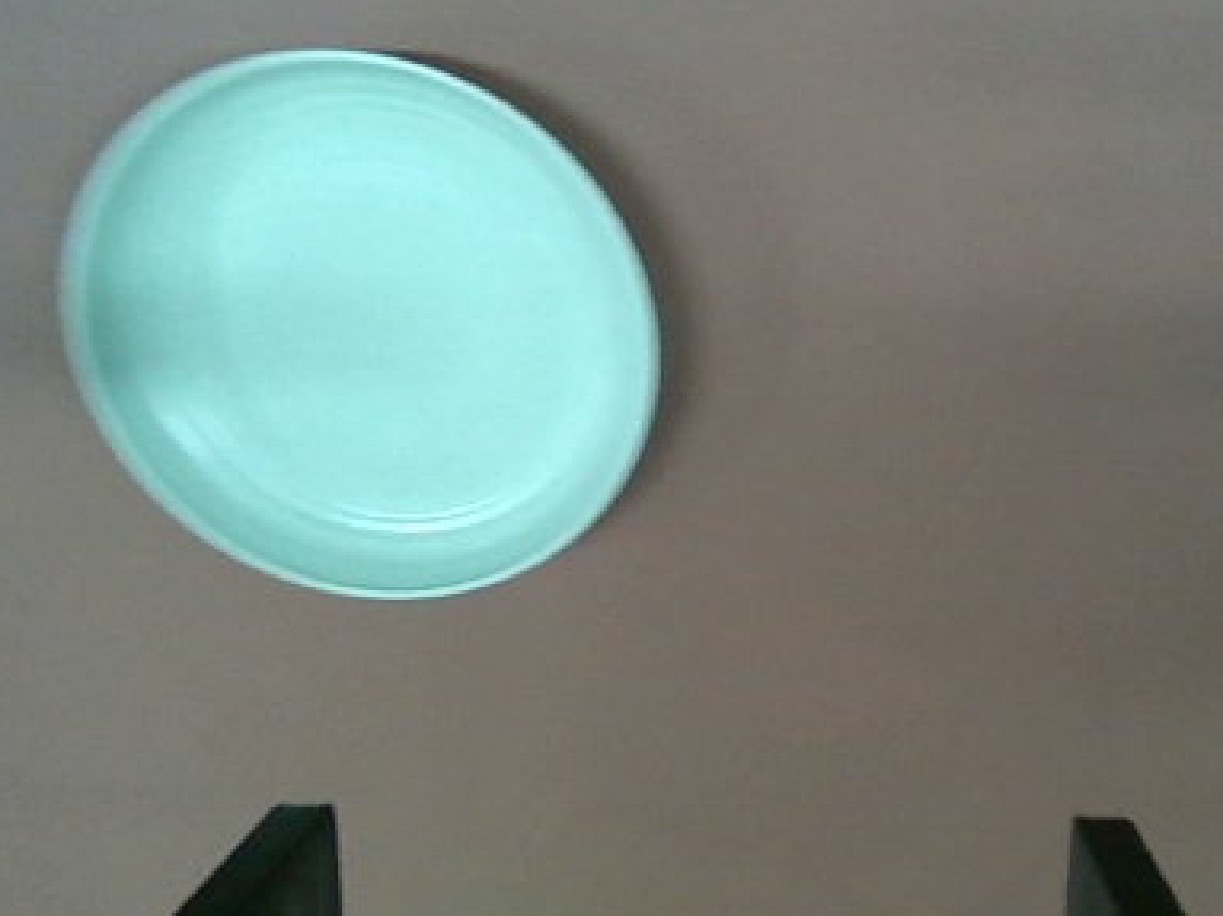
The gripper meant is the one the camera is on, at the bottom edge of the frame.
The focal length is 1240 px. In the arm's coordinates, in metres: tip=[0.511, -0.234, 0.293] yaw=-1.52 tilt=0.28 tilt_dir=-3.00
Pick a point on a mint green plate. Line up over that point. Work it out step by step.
Mint green plate: at (362, 307)
Where the gripper would land: (732, 279)
Offset right in the picture ~ -0.132 m
Offset up in the picture ~ -0.006 m
Picture right, in the arm's axes = (cos(yaw), sin(yaw)) = (cos(-1.52), sin(-1.52)) = (0.051, -0.999)
Picture up, in the arm's axes = (-sin(yaw), cos(yaw)) = (0.999, 0.051)
Move = offset right * picture right + offset up * picture up = -0.132 * (0.051, -0.999) + (-0.006) * (0.999, 0.051) = (-0.013, 0.132) m
Target = tip + move = (0.511, -0.234) + (-0.013, 0.132) = (0.498, -0.102) m
Length of the move = sqrt((-0.013)**2 + 0.132**2) = 0.133 m
Lined up to begin with (within 0.02 m)? 0.133 >= 0.02, so no
